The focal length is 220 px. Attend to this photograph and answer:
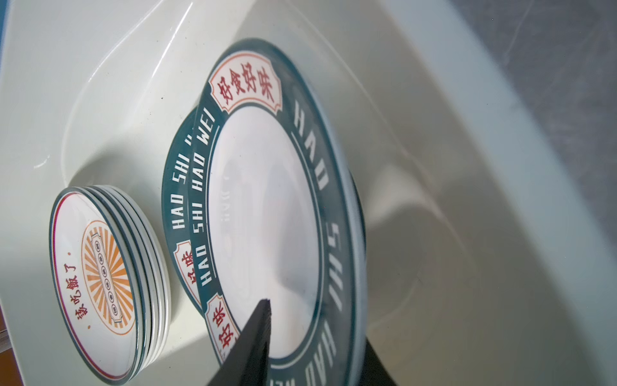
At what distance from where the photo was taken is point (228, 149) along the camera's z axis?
0.147 metres

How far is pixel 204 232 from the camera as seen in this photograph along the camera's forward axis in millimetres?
182

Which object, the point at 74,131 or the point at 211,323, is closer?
the point at 211,323

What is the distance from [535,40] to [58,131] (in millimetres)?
364

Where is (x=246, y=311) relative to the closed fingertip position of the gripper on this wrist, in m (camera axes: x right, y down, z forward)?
(-0.040, 0.037, 0.069)

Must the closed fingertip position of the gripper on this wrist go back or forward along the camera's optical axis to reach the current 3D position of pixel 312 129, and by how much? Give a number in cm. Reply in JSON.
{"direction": "back", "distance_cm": 2.0}

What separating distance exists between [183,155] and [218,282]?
102mm

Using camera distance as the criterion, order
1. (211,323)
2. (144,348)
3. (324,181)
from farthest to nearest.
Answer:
1. (144,348)
2. (211,323)
3. (324,181)

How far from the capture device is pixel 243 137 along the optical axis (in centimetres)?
13.6

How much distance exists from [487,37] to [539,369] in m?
0.159

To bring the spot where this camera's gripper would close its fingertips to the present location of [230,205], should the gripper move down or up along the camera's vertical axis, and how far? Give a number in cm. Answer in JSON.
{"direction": "up", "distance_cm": 3.7}

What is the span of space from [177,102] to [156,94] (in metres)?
0.027

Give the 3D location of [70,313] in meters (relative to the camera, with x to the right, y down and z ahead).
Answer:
(-0.296, 0.152, 0.278)

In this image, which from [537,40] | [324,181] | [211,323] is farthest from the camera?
[211,323]

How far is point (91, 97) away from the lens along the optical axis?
20.2 cm

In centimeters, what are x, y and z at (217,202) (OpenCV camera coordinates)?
(-6.5, 1.1, 16.9)

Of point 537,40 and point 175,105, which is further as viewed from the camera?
point 175,105

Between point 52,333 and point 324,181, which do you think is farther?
point 52,333

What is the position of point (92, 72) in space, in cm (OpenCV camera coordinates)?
(-18.0, -9.2, 18.6)

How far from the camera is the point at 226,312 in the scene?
0.173 metres

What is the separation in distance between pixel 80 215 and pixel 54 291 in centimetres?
12.5

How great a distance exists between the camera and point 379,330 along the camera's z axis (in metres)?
0.145

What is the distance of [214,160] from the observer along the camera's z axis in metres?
0.158

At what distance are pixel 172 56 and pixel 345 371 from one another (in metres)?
0.239

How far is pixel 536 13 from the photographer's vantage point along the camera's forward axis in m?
0.098

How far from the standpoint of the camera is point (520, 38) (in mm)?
101

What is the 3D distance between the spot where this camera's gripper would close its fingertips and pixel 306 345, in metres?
0.020
